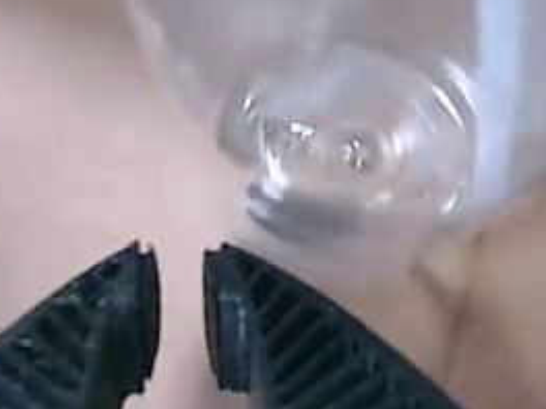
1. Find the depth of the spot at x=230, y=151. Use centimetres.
14.6 centimetres
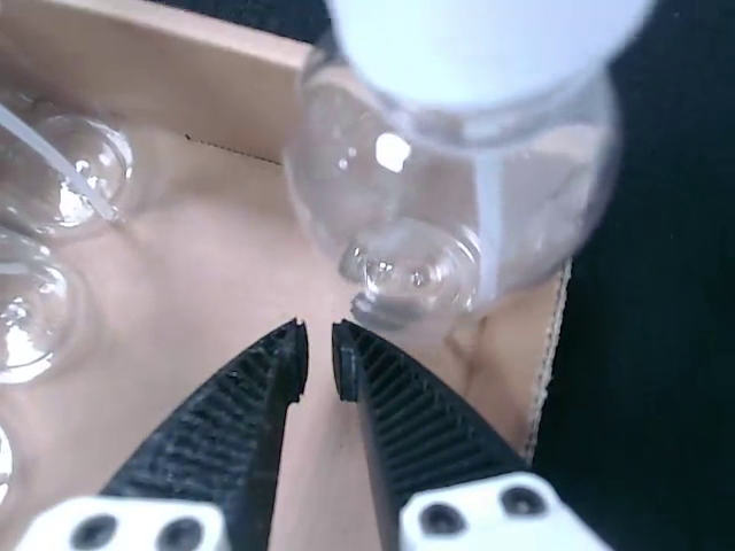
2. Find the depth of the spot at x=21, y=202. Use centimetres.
15.8 centimetres
